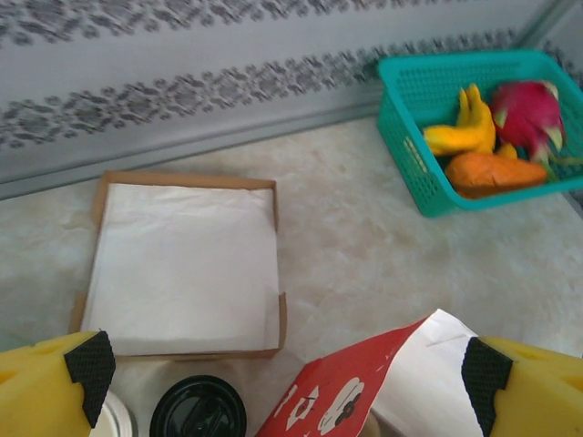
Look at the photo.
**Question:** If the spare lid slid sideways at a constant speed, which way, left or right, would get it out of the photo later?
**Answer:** right

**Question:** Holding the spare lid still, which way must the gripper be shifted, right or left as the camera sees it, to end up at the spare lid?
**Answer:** left

